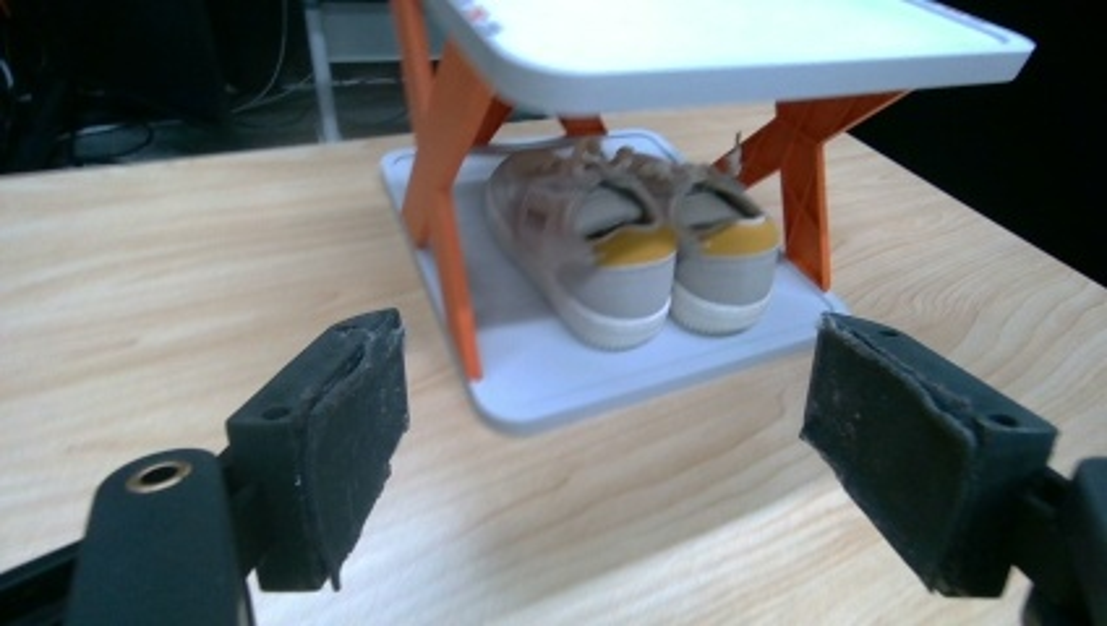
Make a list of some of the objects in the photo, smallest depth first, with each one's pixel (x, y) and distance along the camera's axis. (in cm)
white orange shoe rack: [826, 66], 18.9 cm
beige sneaker: [586, 233], 28.5 cm
beige sneaker: [729, 251], 29.3 cm

